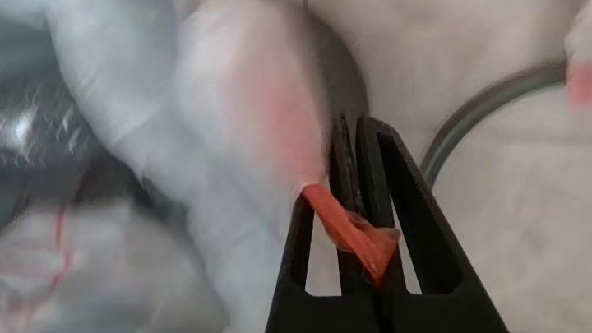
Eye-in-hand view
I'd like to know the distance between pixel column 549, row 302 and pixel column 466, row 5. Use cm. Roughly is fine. ~26 cm
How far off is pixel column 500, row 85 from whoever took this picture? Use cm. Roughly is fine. ~40 cm
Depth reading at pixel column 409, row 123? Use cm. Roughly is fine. ~43 cm
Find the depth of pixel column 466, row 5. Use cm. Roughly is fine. ~38 cm
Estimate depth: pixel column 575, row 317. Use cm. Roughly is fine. ~45 cm
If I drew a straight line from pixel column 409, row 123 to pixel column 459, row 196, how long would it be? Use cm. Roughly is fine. ~8 cm
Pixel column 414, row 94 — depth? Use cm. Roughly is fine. ~42 cm
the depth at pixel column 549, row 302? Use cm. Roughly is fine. ~45 cm
